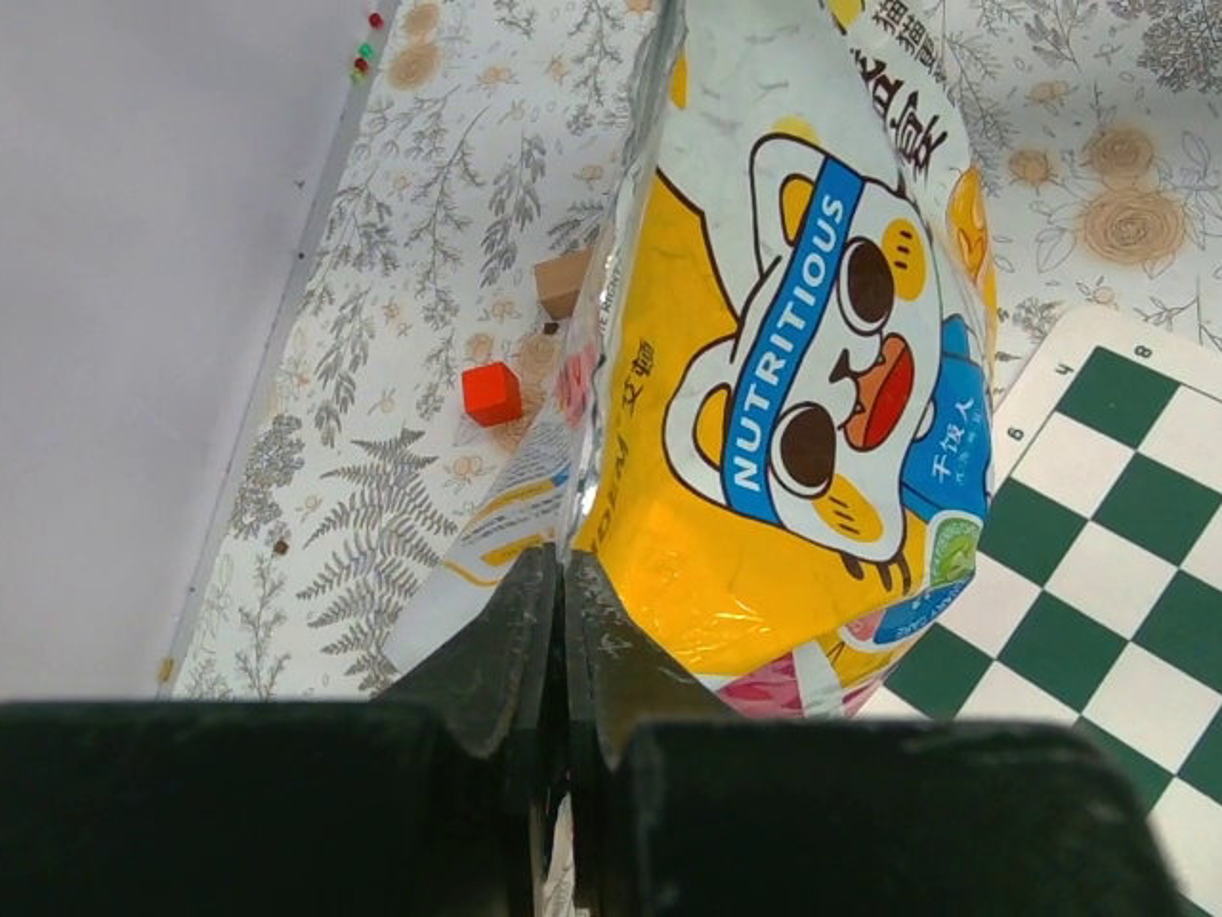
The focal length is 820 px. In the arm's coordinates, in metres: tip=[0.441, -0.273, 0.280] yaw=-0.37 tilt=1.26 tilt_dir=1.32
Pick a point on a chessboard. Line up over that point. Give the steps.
Chessboard: pixel (1159, 621)
Where the gripper would land: (756, 696)
Gap right in the picture ~ 0.167 m
Gap up in the picture ~ 0.024 m
Picture right, in the arm's axes = (cos(yaw), sin(yaw)) = (cos(-0.37), sin(-0.37)) = (0.932, -0.362)
Picture up, in the arm's axes = (-sin(yaw), cos(yaw)) = (0.362, 0.932)
Move = gap right * picture right + gap up * picture up = 0.167 * (0.932, -0.362) + 0.024 * (0.362, 0.932) = (0.164, -0.038) m
New position = tip + move = (0.441, -0.273) + (0.164, -0.038) = (0.605, -0.311) m
Distance to move = sqrt(0.164**2 + (-0.038)**2) = 0.168 m
Lined up before the move (within 0.02 m)? 0.168 >= 0.02, so no
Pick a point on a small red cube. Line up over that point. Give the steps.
Small red cube: pixel (491, 390)
Where the gripper would land: (756, 696)
Gap right in the picture ~ -0.125 m
Gap up in the picture ~ 0.161 m
Picture right, in the arm's axes = (cos(yaw), sin(yaw)) = (cos(-0.37), sin(-0.37)) = (0.932, -0.362)
Picture up, in the arm's axes = (-sin(yaw), cos(yaw)) = (0.362, 0.932)
Move = gap right * picture right + gap up * picture up = -0.125 * (0.932, -0.362) + 0.161 * (0.362, 0.932) = (-0.058, 0.195) m
New position = tip + move = (0.441, -0.273) + (-0.058, 0.195) = (0.383, -0.078) m
Distance to move = sqrt((-0.058)**2 + 0.195**2) = 0.203 m
Lined up before the move (within 0.02 m)? 0.203 >= 0.02, so no
